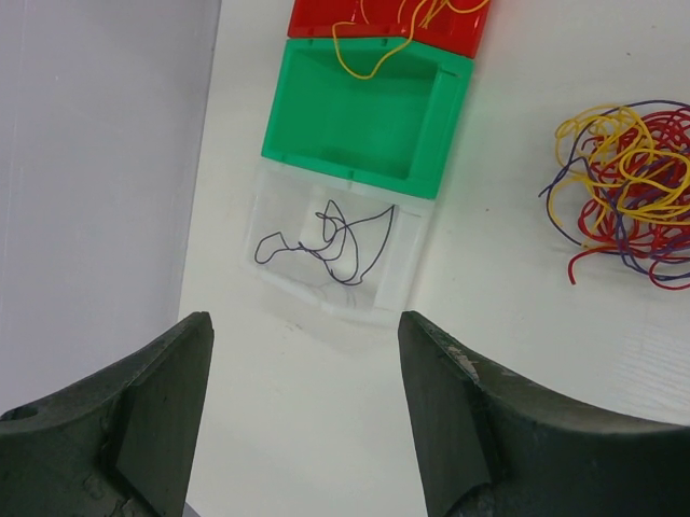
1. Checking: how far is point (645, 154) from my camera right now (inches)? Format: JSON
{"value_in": 12.3}
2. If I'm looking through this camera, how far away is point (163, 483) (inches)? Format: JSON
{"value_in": 3.7}
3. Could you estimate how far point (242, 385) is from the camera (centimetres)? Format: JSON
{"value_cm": 61.4}
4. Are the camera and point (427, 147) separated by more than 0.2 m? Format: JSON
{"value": true}
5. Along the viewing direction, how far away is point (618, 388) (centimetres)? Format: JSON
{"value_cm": 35.3}
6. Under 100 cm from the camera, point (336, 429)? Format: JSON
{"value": true}
